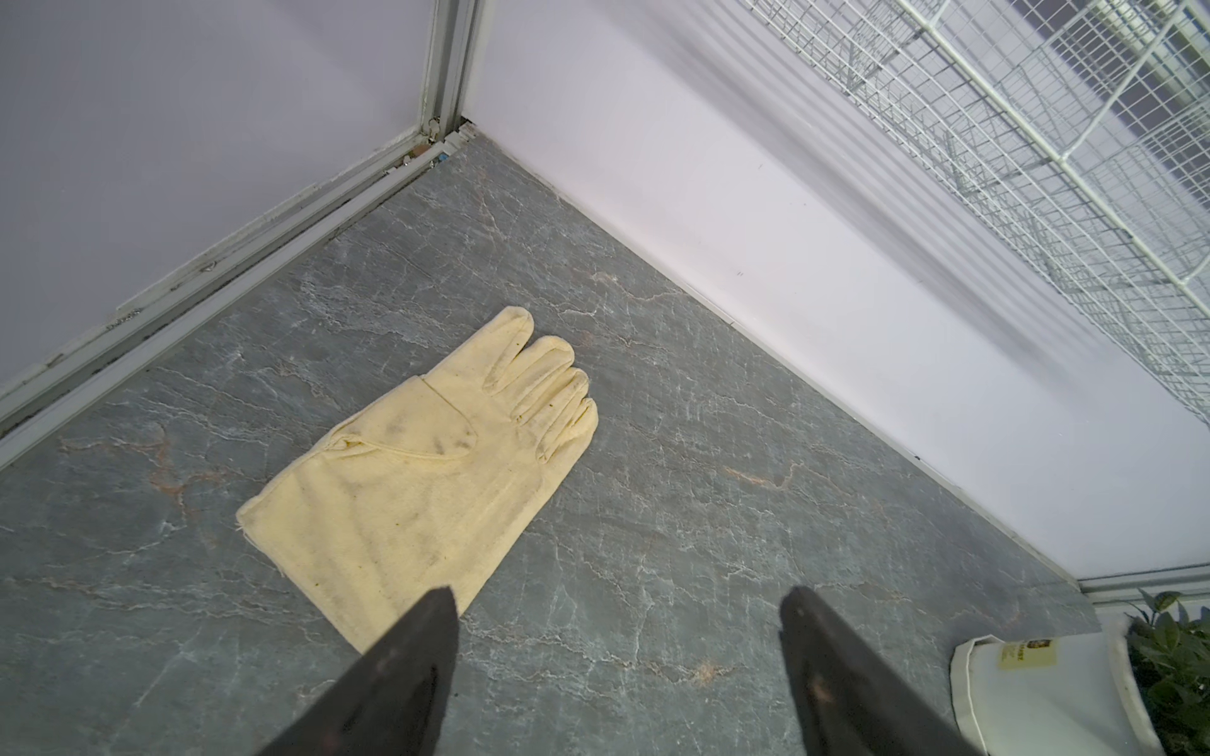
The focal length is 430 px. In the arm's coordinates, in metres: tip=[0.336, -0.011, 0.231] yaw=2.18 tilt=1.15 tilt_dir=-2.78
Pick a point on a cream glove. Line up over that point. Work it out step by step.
Cream glove: at (419, 485)
Going straight down, the gripper lands at: (434, 662)
Offset right in the picture ≈ -0.033 m
Offset up in the picture ≈ 0.095 m
Picture right, in the arm's axes = (cos(yaw), sin(yaw)) = (cos(2.18), sin(2.18)) = (-0.572, 0.820)
Picture up, in the arm's axes = (-sin(yaw), cos(yaw)) = (-0.820, -0.572)
Move = offset right · picture right + offset up · picture up = -0.033 · (-0.572, 0.820) + 0.095 · (-0.820, -0.572) = (-0.059, -0.081) m
Goal = tip + move = (0.336, -0.011) + (-0.059, -0.081) = (0.277, -0.092) m
Distance to move = √((-0.059)² + (-0.081)²) = 0.100 m
Lined up before moving (within 0.02 m)? 0.100 ≥ 0.02, so no
